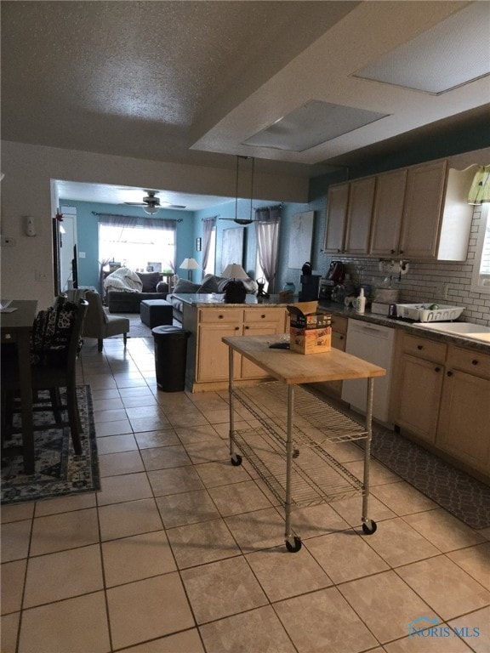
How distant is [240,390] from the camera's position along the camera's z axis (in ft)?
13.4

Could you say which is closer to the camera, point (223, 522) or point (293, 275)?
point (223, 522)

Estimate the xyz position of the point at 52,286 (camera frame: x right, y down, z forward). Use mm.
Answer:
(-2146, -450, 4594)

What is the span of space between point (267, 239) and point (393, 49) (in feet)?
16.3

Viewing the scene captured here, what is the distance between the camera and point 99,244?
10250 millimetres

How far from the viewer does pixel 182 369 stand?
407cm

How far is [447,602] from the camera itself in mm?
1697

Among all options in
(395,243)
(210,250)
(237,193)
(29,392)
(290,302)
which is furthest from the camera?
(210,250)

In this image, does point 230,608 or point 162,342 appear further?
point 162,342

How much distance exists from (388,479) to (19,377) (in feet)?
7.68

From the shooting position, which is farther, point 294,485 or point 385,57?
point 294,485

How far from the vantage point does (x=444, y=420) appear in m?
2.81

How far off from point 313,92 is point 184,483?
240cm

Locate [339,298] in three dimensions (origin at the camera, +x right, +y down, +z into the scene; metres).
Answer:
(1.02, -0.30, 4.49)

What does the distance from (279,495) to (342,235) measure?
9.51ft

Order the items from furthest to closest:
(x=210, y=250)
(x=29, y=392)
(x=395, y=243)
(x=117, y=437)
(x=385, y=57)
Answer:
(x=210, y=250), (x=395, y=243), (x=117, y=437), (x=29, y=392), (x=385, y=57)

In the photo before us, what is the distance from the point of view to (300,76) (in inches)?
85.3

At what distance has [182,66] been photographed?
2.40 meters

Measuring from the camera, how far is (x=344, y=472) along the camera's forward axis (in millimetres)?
2520

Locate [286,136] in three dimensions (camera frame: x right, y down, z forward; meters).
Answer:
(0.33, -1.51, 3.29)

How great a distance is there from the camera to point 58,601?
162cm

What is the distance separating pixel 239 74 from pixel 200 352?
2.36 metres

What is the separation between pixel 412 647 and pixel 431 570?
17.3 inches
